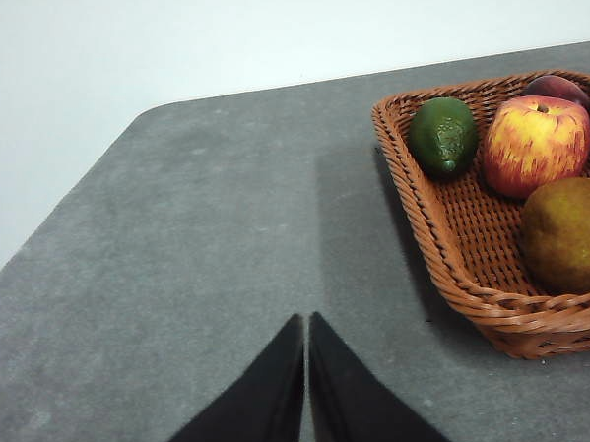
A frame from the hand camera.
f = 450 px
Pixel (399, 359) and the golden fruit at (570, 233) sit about 113 millimetres from each other.
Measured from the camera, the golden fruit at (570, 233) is 235 millimetres away.
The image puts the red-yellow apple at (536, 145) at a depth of 294 millimetres.
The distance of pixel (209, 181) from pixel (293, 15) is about 324 millimetres.
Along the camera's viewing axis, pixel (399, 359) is 246 millimetres out.
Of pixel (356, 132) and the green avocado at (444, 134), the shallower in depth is the green avocado at (444, 134).
